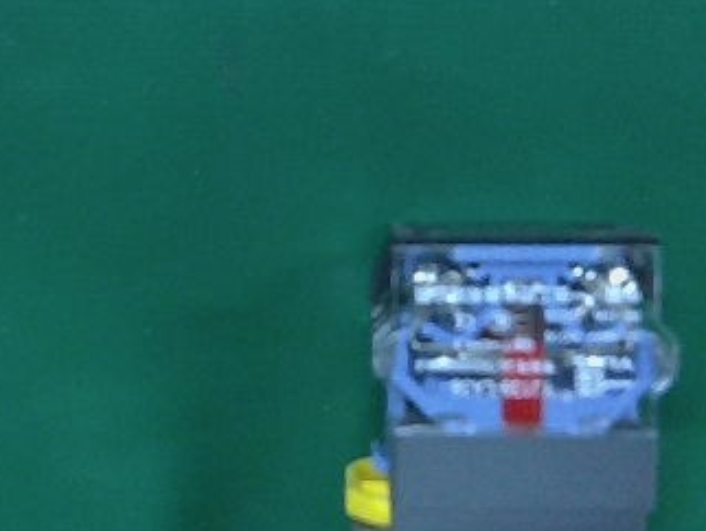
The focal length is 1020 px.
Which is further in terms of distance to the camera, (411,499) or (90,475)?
(90,475)

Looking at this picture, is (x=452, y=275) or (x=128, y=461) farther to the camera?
(x=128, y=461)

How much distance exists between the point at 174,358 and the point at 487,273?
49 mm

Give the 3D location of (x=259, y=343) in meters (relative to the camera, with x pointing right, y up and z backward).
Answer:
(-0.014, -0.011, -0.148)

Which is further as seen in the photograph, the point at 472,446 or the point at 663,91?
the point at 663,91

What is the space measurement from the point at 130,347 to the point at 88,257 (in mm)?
14

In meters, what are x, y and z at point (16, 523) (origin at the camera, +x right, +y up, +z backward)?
(-0.049, -0.038, -0.149)

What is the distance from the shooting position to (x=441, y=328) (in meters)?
0.126

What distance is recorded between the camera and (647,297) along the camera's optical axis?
127 millimetres

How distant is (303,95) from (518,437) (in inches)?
2.19

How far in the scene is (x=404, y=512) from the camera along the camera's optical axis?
123mm

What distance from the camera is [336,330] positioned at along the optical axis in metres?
0.149

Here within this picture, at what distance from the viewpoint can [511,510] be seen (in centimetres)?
12.3

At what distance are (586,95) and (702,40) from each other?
1.8 centimetres

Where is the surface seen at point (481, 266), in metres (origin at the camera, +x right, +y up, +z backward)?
(0.016, 0.000, -0.127)

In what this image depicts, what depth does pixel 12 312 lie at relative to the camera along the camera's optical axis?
144mm

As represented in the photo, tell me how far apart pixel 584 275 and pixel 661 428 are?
4.0 centimetres

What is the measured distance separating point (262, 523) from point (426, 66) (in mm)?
71

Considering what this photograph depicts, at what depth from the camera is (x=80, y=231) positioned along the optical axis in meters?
0.144

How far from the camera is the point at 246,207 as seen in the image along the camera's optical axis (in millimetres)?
145

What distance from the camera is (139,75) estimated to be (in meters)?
0.141
